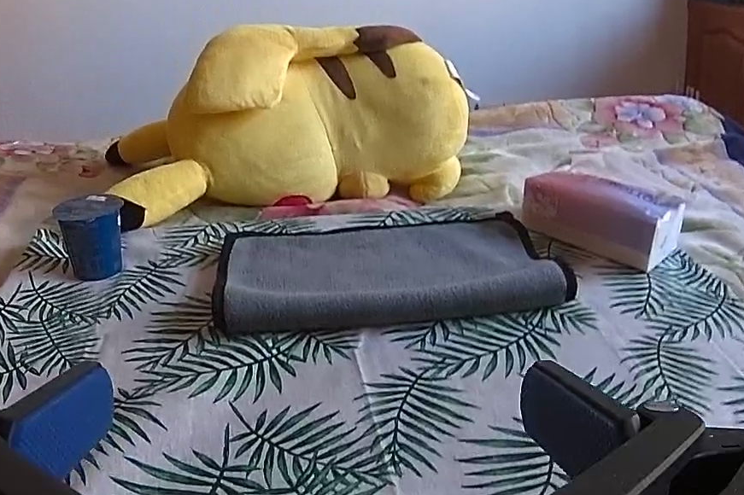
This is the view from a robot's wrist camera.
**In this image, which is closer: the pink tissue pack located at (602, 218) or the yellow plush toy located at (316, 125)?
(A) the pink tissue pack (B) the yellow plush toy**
A

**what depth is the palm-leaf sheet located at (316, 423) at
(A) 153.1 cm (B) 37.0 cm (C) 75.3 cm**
B

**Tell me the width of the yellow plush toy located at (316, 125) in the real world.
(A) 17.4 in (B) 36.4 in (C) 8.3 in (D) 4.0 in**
C

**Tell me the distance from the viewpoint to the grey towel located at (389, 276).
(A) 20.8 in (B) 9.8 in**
A

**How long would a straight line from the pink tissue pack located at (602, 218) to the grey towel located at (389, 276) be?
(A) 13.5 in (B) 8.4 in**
B

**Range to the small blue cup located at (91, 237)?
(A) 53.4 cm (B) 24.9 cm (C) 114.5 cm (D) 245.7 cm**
A

